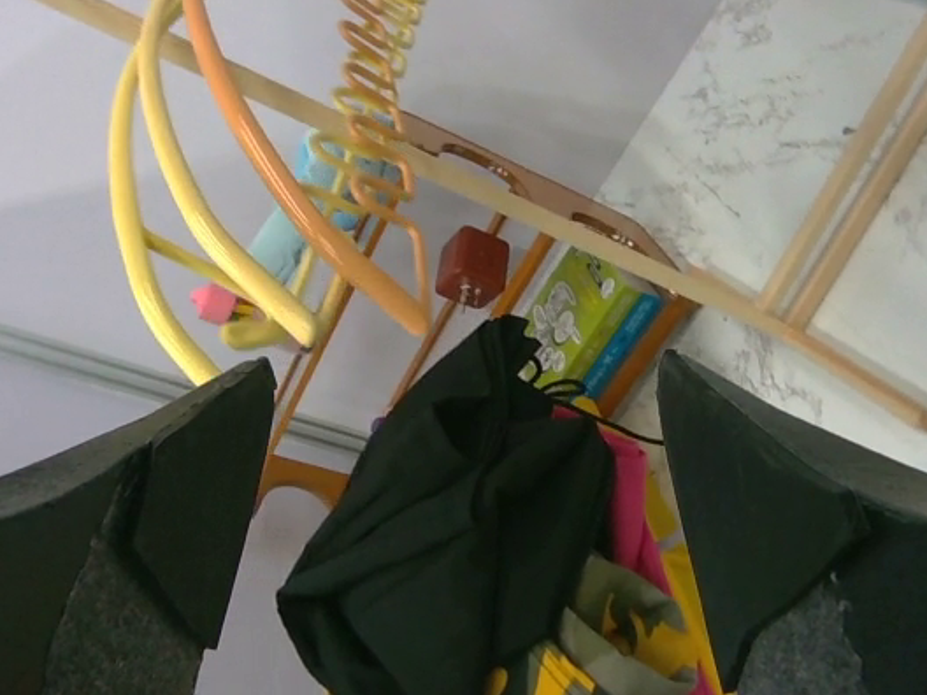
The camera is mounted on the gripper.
The black cloth at pixel (446, 562): left or right of the hand? left
How far forward along the tool axis does the black cloth at pixel (446, 562) sit relative to the gripper's fingertips? 5 cm
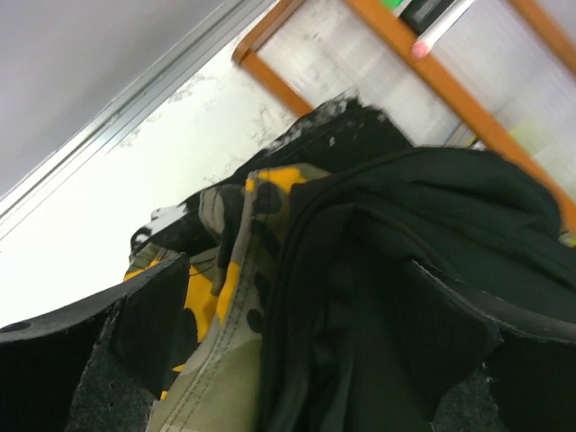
The black cloth at pixel (427, 274): left or right of the hand? right
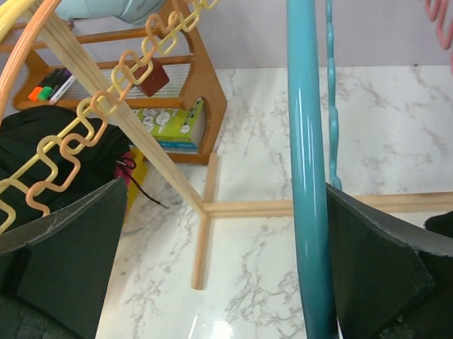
The teal bar at pixel (314, 265): left or right of the hand? right
